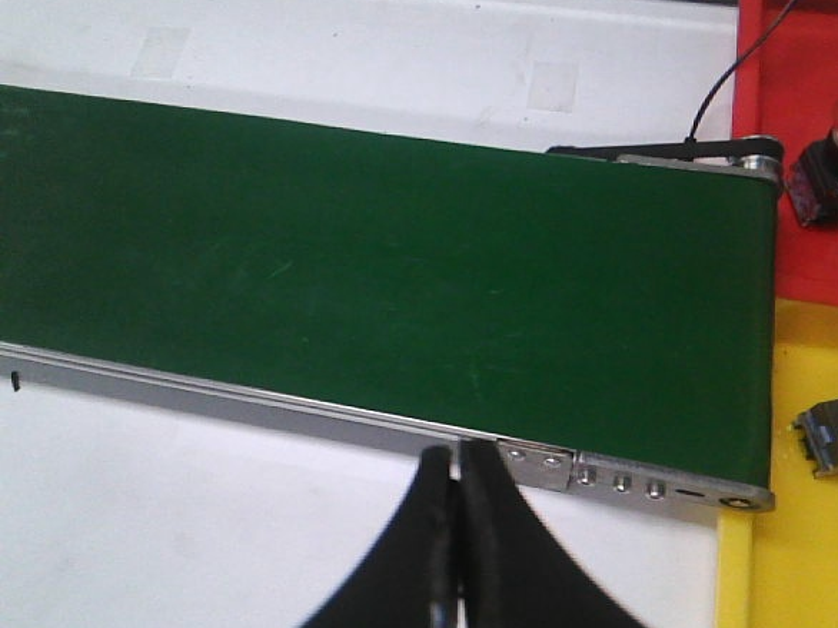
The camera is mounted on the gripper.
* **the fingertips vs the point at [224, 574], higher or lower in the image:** Higher.
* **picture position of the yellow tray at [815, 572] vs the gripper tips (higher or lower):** Lower.
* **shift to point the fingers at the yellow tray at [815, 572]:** Right: 16.4 centimeters, down: 16.0 centimeters.
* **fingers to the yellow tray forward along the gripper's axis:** 16.9 centimeters.
